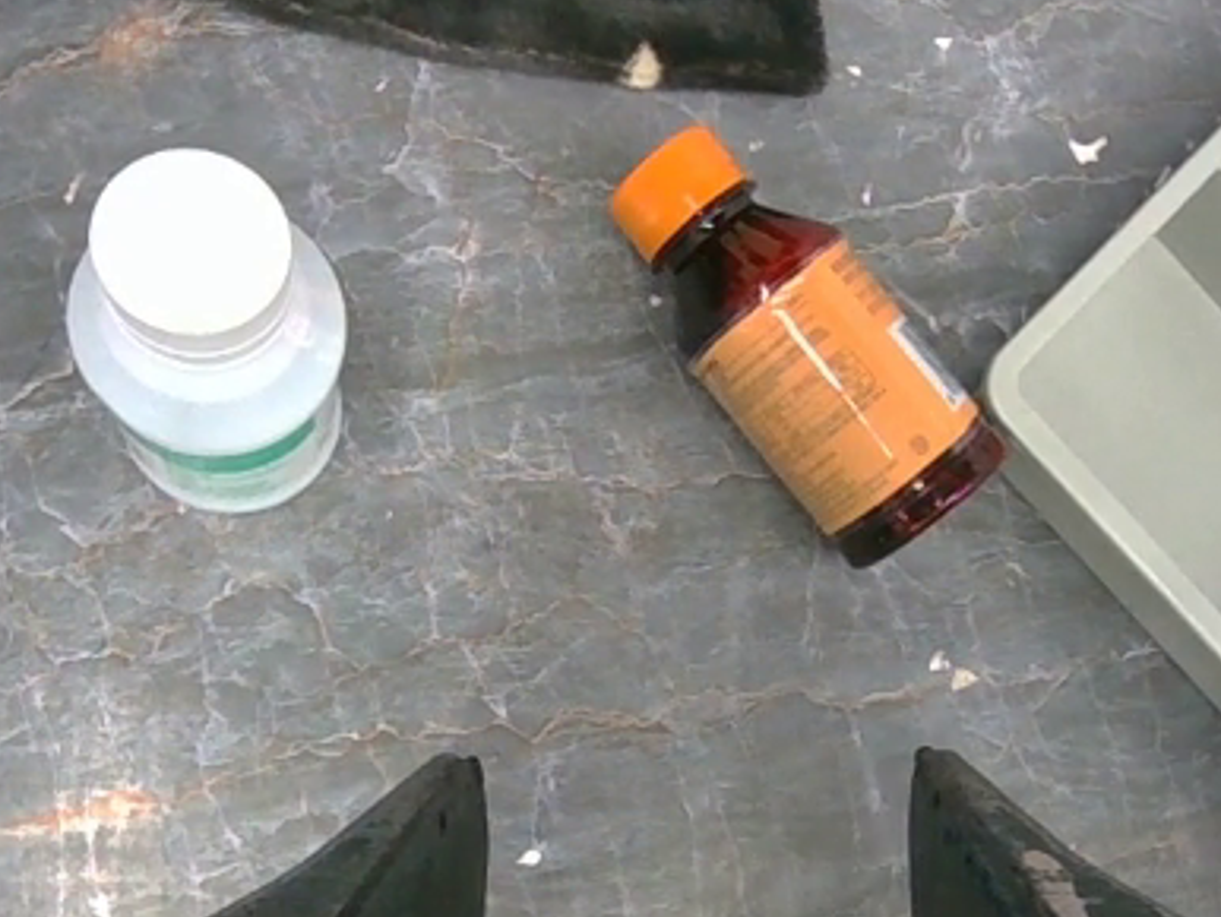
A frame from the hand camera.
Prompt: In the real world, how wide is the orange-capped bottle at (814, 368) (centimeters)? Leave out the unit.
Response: 4.2

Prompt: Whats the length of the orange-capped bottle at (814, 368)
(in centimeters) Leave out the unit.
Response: 9.8

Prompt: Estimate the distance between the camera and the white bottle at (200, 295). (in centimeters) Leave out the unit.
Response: 20.1

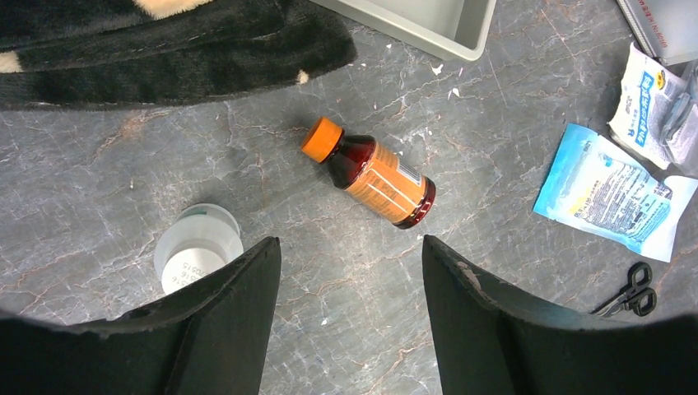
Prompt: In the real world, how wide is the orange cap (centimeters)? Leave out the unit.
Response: 1.9

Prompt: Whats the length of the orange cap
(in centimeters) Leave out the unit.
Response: 2.7

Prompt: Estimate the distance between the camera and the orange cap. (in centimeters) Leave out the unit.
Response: 23.5

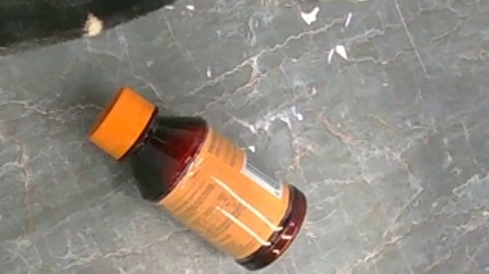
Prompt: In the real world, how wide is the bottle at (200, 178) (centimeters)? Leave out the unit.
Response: 4.0

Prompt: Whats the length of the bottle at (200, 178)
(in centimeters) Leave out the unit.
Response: 9.9

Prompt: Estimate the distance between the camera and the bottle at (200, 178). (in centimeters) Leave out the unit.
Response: 27.9

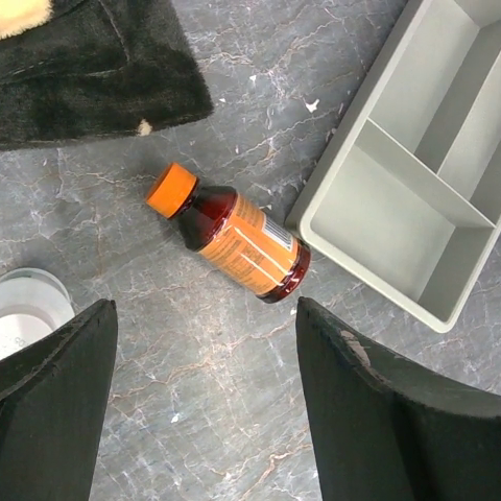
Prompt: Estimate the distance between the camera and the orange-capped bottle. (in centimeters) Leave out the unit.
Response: 24.8

